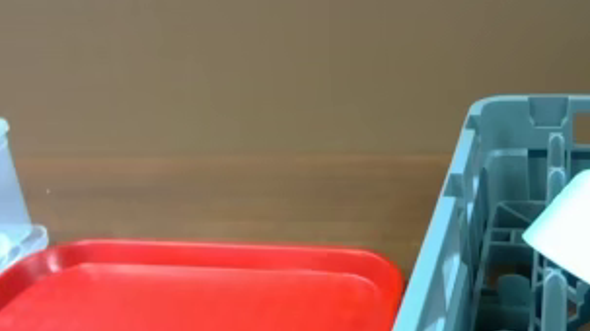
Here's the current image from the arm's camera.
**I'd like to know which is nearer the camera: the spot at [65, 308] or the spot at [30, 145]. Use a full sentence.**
The spot at [65, 308] and the spot at [30, 145] differ in depth, and the closer of them is the spot at [65, 308].

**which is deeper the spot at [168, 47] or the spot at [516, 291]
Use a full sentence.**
Of the spot at [168, 47] and the spot at [516, 291], the more distant from the viewpoint is the spot at [168, 47].

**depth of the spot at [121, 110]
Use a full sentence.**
Seen from the camera, the spot at [121, 110] lies at a depth of 714 mm.

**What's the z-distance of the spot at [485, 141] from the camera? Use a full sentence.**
In camera coordinates, the spot at [485, 141] has a depth of 442 mm.

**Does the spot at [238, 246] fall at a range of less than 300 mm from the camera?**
nope

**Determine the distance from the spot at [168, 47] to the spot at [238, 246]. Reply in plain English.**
Straight-line distance, the spot at [168, 47] to the spot at [238, 246]: 267 mm.

